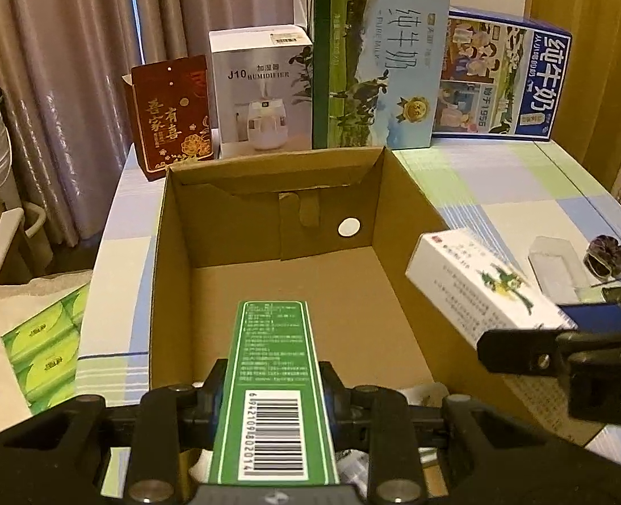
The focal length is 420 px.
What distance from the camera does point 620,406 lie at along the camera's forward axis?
0.306 feet

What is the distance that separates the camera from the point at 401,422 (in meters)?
0.084

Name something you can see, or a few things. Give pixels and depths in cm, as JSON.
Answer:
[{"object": "large cartons", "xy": [372, 60], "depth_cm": 55.0}, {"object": "open cardboard box", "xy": [391, 225], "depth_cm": 41.9}, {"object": "green box", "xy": [273, 361], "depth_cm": 11.7}]

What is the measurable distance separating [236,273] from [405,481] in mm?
396

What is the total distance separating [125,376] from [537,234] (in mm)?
524

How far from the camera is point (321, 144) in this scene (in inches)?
24.57

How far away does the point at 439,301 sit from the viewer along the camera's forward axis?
198 mm

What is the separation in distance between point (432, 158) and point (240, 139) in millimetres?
301

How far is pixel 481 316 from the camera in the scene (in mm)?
178

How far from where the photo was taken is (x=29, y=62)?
1131 mm

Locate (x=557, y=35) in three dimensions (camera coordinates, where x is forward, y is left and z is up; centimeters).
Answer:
(58.5, -44.3, 38.3)

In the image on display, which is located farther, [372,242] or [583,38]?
[583,38]

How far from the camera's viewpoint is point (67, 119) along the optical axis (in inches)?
51.64

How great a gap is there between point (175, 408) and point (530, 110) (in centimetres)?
80.0

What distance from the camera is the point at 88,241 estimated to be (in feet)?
5.319

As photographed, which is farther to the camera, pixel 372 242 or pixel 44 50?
pixel 44 50

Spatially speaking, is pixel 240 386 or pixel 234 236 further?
pixel 234 236

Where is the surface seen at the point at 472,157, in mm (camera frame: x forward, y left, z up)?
(661, -272, 158)
